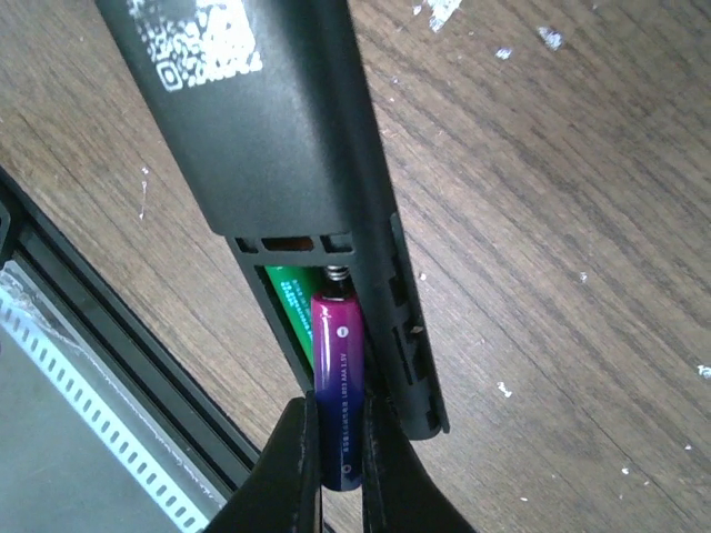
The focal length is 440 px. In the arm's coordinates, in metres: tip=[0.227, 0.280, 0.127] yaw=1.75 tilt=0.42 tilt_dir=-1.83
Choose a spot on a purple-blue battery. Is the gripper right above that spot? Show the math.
Purple-blue battery: at (339, 358)
Going straight down, the gripper lands at: (360, 422)
Error right in the picture ≈ 0.000 m
Error up in the picture ≈ 0.020 m
Picture right, in the arm's axes = (cos(yaw), sin(yaw)) = (cos(1.75), sin(1.75)) = (-0.178, 0.984)
Picture up, in the arm's axes = (-sin(yaw), cos(yaw)) = (-0.984, -0.178)
Move = error right × picture right + error up × picture up = 0.000 × (-0.178, 0.984) + 0.020 × (-0.984, -0.178) = (-0.020, -0.004) m
New position = tip + move = (0.227, 0.280) + (-0.020, -0.004) = (0.207, 0.276) m
Distance to move = √((-0.020)² + (-0.004)²) = 0.02040 m
Lined up (within 0.02 m)? 0.02040 ≥ 0.02, so no
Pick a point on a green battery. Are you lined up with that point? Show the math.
Green battery: at (297, 283)
Going straight down, the gripper lands at: (360, 422)
Error right in the picture ≈ -0.011 m
Error up in the picture ≈ 0.033 m
Picture right, in the arm's axes = (cos(yaw), sin(yaw)) = (cos(1.75), sin(1.75)) = (-0.178, 0.984)
Picture up, in the arm's axes = (-sin(yaw), cos(yaw)) = (-0.984, -0.178)
Move = error right × picture right + error up × picture up = -0.011 × (-0.178, 0.984) + 0.033 × (-0.984, -0.178) = (-0.031, -0.017) m
New position = tip + move = (0.227, 0.280) + (-0.031, -0.017) = (0.196, 0.263) m
Distance to move = √((-0.031)² + (-0.017)²) = 0.035 m
Lined up (within 0.02 m)? 0.035 ≥ 0.02, so no
